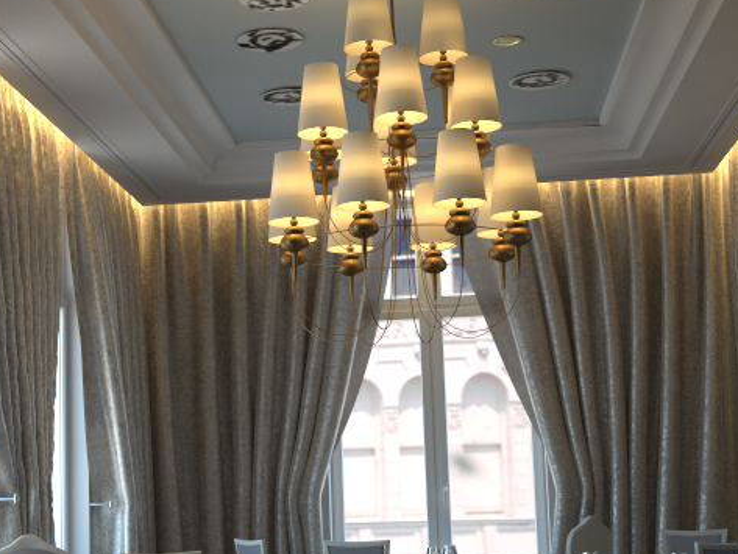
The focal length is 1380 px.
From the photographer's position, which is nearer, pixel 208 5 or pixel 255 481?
pixel 208 5

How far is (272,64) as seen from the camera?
9415mm

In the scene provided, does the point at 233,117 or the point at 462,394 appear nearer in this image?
the point at 233,117

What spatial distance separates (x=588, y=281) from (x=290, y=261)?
5.33 meters

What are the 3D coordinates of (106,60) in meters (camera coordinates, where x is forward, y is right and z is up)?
(8.43, -1.61, 1.33)

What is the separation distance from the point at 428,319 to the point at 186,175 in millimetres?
2636

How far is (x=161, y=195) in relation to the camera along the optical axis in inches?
472

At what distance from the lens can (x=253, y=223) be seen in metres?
12.5

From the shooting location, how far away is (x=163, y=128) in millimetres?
10042

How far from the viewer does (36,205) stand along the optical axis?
9369 mm

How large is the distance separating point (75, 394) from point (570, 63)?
4619 mm

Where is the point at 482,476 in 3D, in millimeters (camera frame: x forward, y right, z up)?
(18608, 1509, -2667)

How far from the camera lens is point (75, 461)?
10.9 metres

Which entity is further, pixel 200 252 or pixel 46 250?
pixel 200 252

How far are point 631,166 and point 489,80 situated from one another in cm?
491

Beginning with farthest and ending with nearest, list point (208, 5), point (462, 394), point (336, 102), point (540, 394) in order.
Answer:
point (462, 394)
point (540, 394)
point (208, 5)
point (336, 102)

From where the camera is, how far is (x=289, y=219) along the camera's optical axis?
7.10 m

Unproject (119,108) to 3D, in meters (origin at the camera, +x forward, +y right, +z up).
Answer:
(9.33, -1.70, 1.15)

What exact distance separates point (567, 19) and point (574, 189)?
352 cm

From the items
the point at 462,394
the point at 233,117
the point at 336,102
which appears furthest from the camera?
the point at 462,394

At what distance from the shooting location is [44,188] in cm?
954

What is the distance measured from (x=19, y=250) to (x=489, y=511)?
36.1 ft

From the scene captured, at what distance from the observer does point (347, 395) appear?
39.8ft
